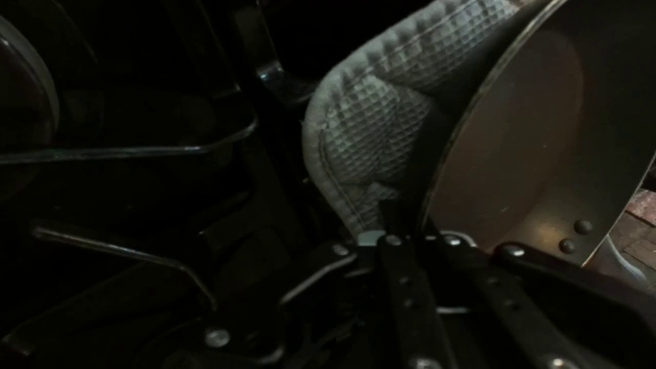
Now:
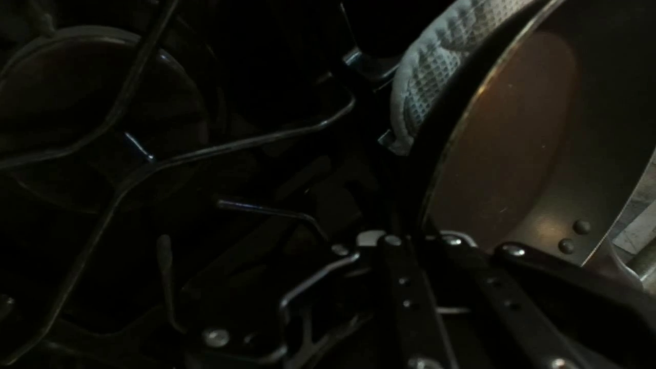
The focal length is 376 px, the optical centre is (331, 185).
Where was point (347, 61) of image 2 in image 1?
[263, 76]
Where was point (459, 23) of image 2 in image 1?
[399, 50]
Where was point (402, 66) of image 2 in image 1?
[319, 90]
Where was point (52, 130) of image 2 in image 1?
out of view
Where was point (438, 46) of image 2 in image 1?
[370, 73]
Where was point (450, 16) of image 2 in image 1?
[387, 39]
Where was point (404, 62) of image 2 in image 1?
[322, 86]
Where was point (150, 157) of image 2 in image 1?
out of view
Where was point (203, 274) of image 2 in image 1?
[40, 321]
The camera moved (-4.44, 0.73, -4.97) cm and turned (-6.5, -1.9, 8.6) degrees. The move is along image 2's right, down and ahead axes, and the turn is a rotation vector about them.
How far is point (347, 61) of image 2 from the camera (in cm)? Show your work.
Match in image 1: (263, 76)
Lens distortion: small
Without the rotation = (263, 76) rotated by (6.5, 1.9, -8.6) degrees = (254, 40)
Parallax in x = 254 - 347 = -93 px
Pixels from centre = 254 - 331 = -77 px
Depth = (focal length × move right - pixels from centre × move ahead) / parallax = (376 × (-4.44) - (-77) × (-4.97)) / (-93) = (-1669.44 - 382.69) / (-93) = -2052.13 / (-93) = 22.1 cm
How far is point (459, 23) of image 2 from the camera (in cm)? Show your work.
Match in image 1: (399, 50)
Lens distortion: small
Without the rotation = (399, 50) rotated by (6.5, 1.9, -8.6) degrees = (390, -12)
Parallax in x = 390 - 459 = -69 px
Pixels from centre = 390 - 331 = 59 px
Depth = (focal length × move right - pixels from centre × move ahead) / parallax = (376 × (-4.44) - 59 × (-4.97)) / (-69) = (-1669.44 - (-293.23)) / (-69) = -1376.21 / (-69) = 19.9 cm
